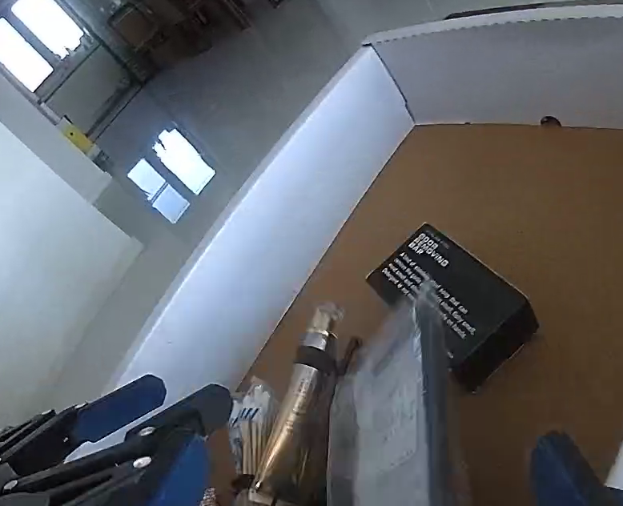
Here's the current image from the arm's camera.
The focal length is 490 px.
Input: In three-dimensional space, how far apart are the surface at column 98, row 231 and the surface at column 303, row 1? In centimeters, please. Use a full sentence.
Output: Going straight from the surface at column 98, row 231 to the surface at column 303, row 1 covers 256 cm.
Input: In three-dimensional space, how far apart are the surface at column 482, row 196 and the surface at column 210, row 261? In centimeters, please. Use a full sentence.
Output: Going straight from the surface at column 482, row 196 to the surface at column 210, row 261 covers 21 cm.
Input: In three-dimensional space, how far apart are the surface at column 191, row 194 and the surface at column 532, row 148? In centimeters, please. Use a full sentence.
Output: Going straight from the surface at column 191, row 194 to the surface at column 532, row 148 covers 204 cm.
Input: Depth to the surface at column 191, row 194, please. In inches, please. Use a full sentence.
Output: Relative to the camera, the surface at column 191, row 194 sits at a depth of 89 in.
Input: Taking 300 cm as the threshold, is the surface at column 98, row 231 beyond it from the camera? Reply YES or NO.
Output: NO
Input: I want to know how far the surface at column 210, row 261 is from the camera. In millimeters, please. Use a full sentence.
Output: The depth of the surface at column 210, row 261 is 356 mm.
